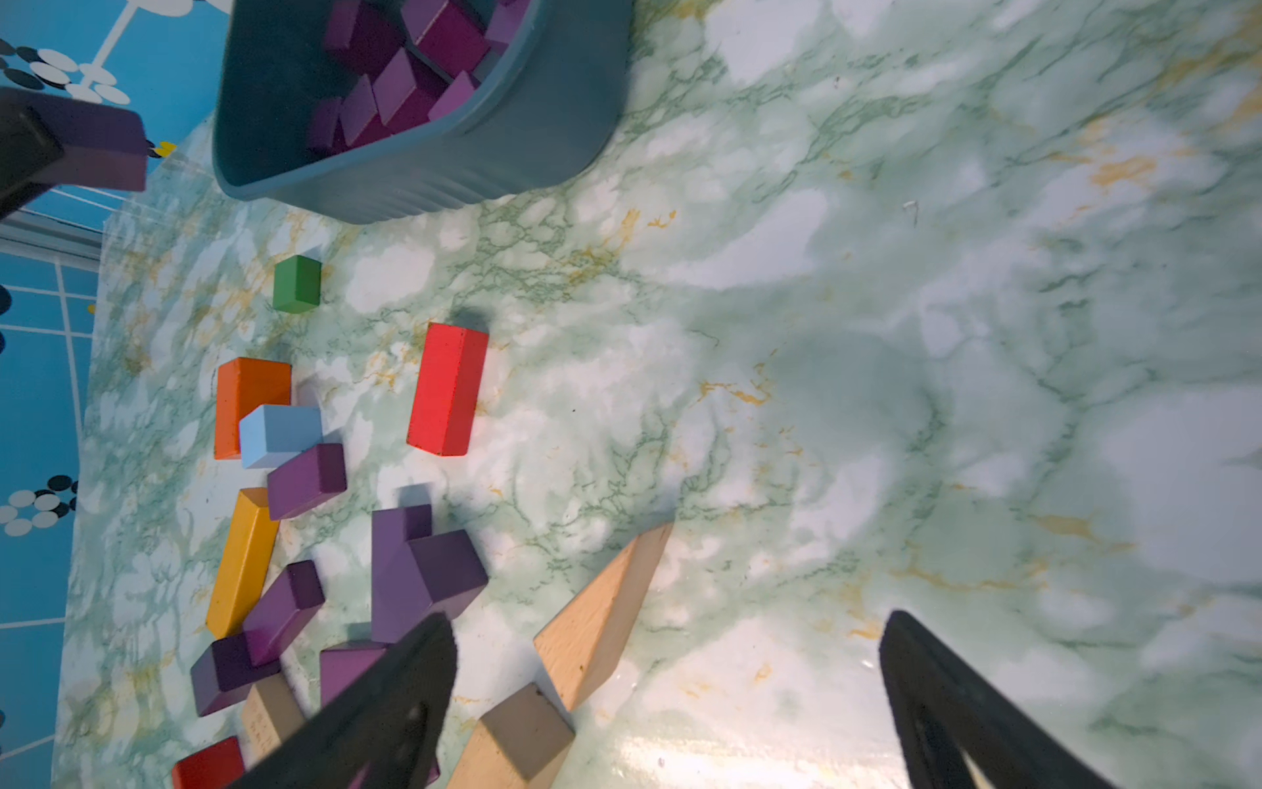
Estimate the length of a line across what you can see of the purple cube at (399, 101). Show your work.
True size: about 3.7 cm
Endpoints: (383, 123), (427, 65)
Size in the image = sqrt((427 - 383)^2 + (123 - 65)^2) = 73 px
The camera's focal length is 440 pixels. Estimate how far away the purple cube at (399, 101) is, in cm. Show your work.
Distance from the camera = focal length * true size / size in the image = 440 * 3.7 / 73 = 22.3 cm
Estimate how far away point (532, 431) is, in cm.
20.8
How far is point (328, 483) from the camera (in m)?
0.259
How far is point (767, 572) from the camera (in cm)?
15.6
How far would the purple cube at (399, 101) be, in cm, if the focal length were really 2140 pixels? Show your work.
Distance from the camera = focal length * true size / size in the image = 2140 * 3.7 / 73 = 108.5 cm
